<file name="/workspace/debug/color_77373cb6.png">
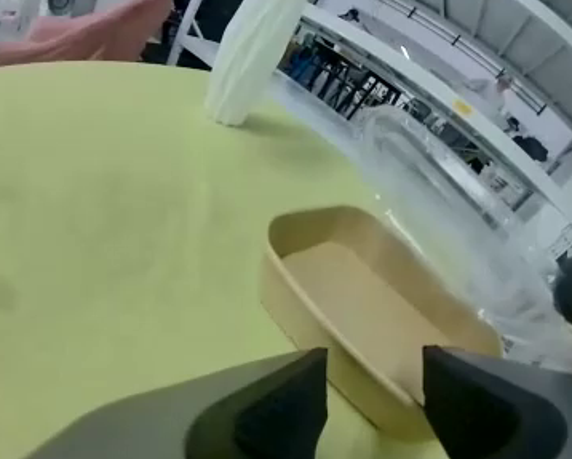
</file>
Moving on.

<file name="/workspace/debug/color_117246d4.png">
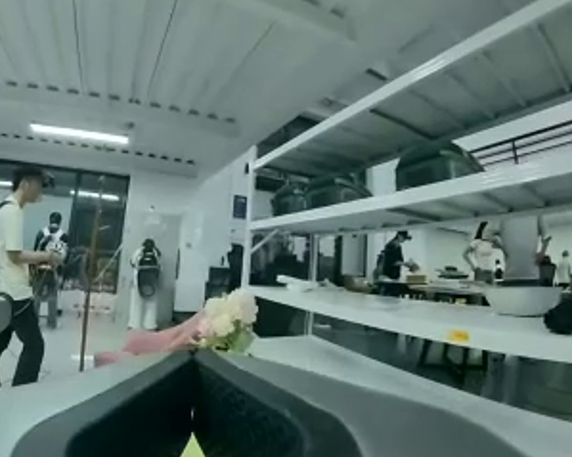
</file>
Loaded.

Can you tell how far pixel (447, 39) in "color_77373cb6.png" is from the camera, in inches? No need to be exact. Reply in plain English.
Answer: The depth of pixel (447, 39) in "color_77373cb6.png" is 142 inches.
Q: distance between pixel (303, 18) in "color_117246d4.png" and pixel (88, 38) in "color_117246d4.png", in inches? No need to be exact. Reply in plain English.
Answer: The Euclidean distance from pixel (303, 18) in "color_117246d4.png" to pixel (88, 38) in "color_117246d4.png" measures 66 inches.
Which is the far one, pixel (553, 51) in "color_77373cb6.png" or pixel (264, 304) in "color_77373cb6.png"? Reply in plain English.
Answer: Depth comparison of pixel (553, 51) in "color_77373cb6.png" and pixel (264, 304) in "color_77373cb6.png": the farther is pixel (553, 51) in "color_77373cb6.png".
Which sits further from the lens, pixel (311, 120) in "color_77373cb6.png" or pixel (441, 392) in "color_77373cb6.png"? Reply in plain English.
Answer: Of the two, pixel (441, 392) in "color_77373cb6.png" and pixel (311, 120) in "color_77373cb6.png", the farther is pixel (311, 120) in "color_77373cb6.png".
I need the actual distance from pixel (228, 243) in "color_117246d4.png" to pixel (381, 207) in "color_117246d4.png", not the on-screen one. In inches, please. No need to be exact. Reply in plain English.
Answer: Straight-line distance, pixel (228, 243) in "color_117246d4.png" to pixel (381, 207) in "color_117246d4.png": 166 inches.
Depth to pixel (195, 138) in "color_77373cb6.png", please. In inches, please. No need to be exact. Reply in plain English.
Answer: The range from the camera to pixel (195, 138) in "color_77373cb6.png" is 10 inches.
